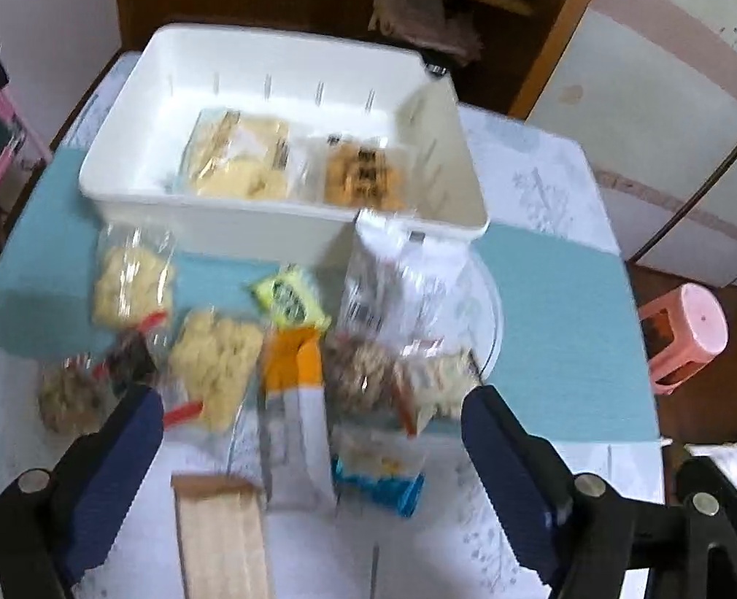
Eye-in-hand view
1. At what distance from the camera does the surface at 370,570 appear? Measure in cm. No need to be exact.
28 cm.
2. The surface at 587,142 is how far from the camera? Measure in cm. No need to be exact.
100 cm.
3. distance camera the surface at 340,274
Measure in cm. No need to be exact.
36 cm.
4. How far off is the surface at 336,402 from whoever took this picture? Measure in cm. No need to be exact.
31 cm.
